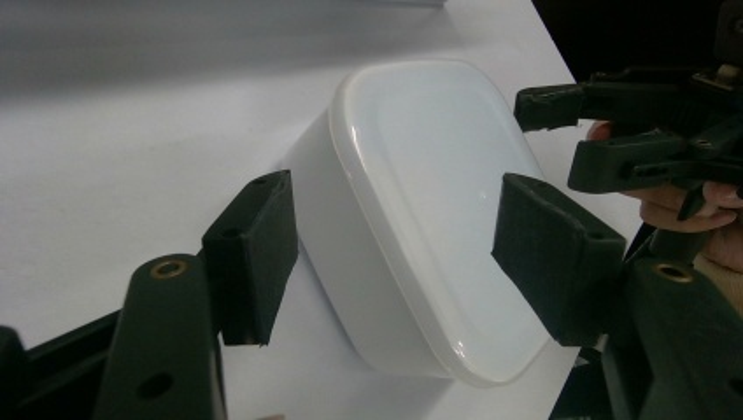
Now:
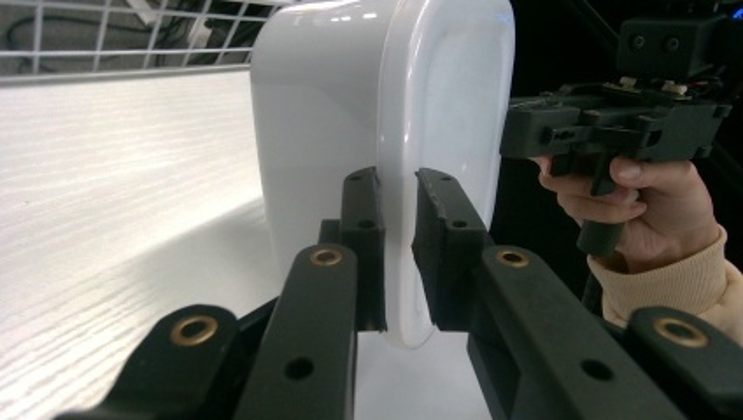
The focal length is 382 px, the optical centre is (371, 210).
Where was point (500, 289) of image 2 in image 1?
on the gripper
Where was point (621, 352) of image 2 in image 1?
on the gripper
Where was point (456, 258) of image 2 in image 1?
on the gripper
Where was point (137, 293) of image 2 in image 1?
out of view
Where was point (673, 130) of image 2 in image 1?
out of view
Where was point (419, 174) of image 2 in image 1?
moved
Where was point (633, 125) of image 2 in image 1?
moved
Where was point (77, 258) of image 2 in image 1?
out of view
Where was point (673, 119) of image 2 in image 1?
out of view
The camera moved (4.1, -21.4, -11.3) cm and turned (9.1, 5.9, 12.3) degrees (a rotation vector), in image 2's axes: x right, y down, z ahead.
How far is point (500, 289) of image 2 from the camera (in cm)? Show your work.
Match in image 1: it moves with the camera, so can't triangulate
Estimated depth ≈ 6.5 cm
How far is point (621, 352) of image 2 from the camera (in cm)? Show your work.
Match in image 1: it moves with the camera, so can't triangulate
Estimated depth ≈ 5.0 cm
